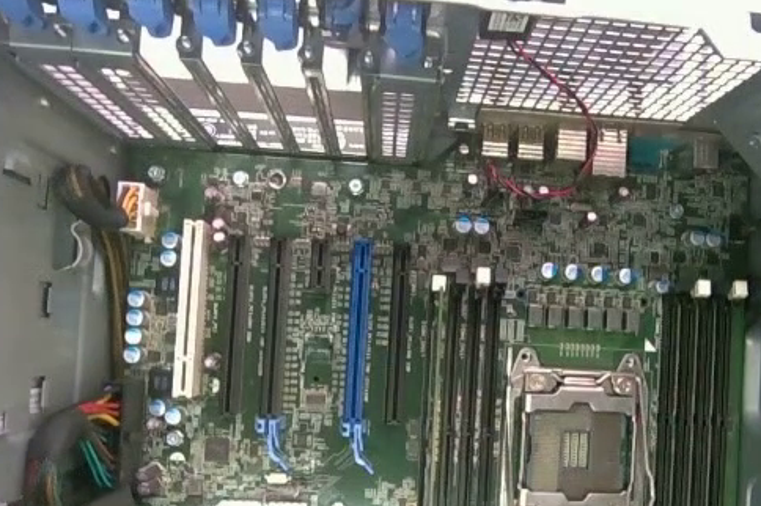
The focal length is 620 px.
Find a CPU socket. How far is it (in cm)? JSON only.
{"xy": [576, 469], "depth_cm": 32.0}
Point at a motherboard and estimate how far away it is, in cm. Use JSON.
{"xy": [384, 355], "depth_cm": 31.6}
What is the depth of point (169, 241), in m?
0.30
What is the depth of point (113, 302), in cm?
30.3
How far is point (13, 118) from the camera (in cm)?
21.9
